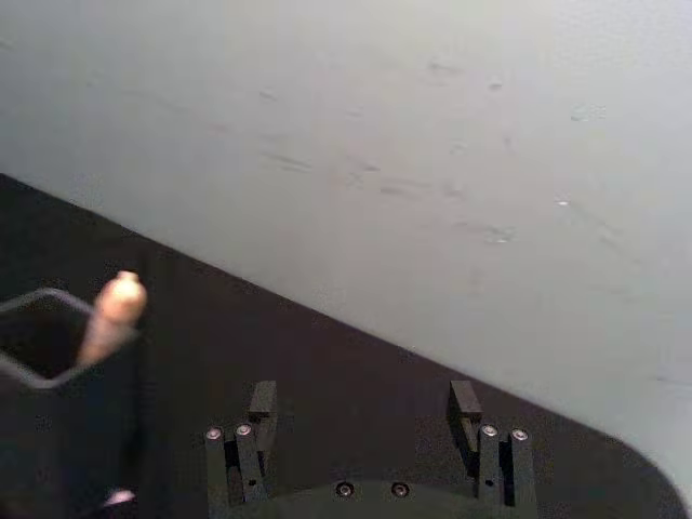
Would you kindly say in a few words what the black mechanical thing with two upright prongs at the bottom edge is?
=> A robot gripper
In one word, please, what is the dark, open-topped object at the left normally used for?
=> Storage
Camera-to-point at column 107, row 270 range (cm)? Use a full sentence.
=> Relative to the camera, the point at column 107, row 270 sits at a depth of 47.1 cm.
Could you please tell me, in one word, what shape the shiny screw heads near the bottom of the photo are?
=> Round
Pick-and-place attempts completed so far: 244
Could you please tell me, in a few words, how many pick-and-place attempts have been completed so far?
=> 244 attempts
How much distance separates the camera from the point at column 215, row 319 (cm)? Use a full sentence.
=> Measured from the camera, the point at column 215, row 319 is 44.0 cm away.
